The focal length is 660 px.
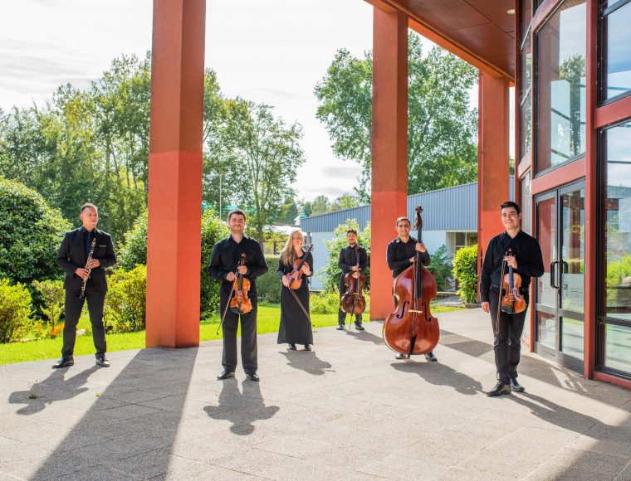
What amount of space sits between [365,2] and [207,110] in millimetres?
29060

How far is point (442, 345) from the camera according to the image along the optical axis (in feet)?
31.5

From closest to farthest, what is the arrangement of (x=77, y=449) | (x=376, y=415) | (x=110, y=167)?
(x=77, y=449) < (x=376, y=415) < (x=110, y=167)

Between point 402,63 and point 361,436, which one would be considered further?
point 402,63

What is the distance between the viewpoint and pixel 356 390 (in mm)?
6258

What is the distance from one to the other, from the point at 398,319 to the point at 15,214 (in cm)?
841

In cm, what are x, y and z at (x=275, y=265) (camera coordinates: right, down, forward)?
(-163, 103, 2680)

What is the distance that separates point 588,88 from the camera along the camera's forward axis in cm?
705

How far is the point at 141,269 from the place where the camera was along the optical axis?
10.7m

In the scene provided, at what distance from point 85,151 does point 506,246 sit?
104ft

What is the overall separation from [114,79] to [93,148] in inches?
178

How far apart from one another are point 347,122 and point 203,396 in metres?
35.4

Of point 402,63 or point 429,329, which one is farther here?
point 402,63

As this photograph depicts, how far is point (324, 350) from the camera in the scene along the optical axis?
8.91 meters

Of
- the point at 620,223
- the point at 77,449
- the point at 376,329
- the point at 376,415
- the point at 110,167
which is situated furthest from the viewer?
the point at 110,167

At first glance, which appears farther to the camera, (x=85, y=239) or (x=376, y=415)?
(x=85, y=239)

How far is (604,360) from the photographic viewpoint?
22.9 ft

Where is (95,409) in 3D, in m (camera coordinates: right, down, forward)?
(-1.74, 1.34, 5.24)

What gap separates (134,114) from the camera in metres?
36.4

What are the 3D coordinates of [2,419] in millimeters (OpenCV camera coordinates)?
(-2305, 1319, 4867)

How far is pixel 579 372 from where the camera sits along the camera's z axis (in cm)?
740

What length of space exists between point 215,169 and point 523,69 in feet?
104

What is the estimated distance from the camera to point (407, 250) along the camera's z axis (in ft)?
27.8
